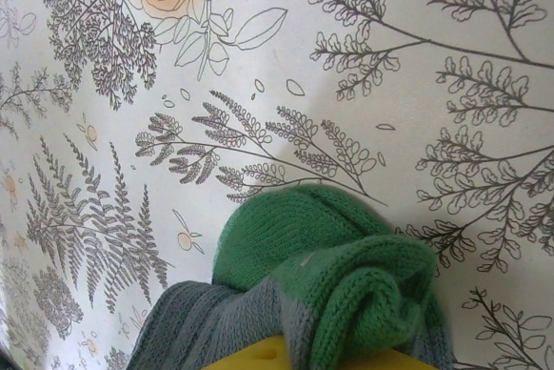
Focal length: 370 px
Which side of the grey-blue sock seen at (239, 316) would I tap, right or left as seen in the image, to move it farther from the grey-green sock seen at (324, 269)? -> right
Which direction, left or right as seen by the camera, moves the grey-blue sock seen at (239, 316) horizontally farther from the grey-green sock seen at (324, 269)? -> left
